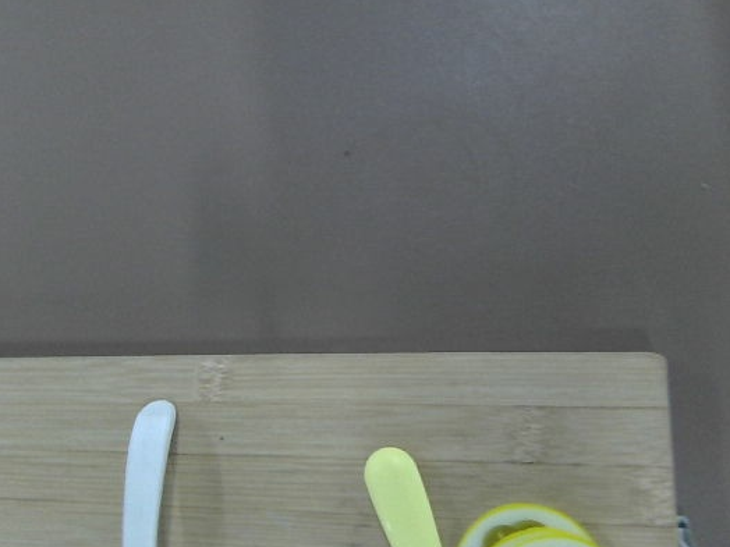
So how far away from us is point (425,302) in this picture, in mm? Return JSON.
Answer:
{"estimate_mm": 286}
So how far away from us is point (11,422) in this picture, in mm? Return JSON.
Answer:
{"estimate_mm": 299}
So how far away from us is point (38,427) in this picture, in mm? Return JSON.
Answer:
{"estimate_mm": 297}
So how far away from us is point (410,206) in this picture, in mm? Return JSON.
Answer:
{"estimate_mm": 290}
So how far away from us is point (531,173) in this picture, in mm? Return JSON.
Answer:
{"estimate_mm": 281}
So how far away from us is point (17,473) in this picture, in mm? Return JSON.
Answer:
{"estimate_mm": 296}
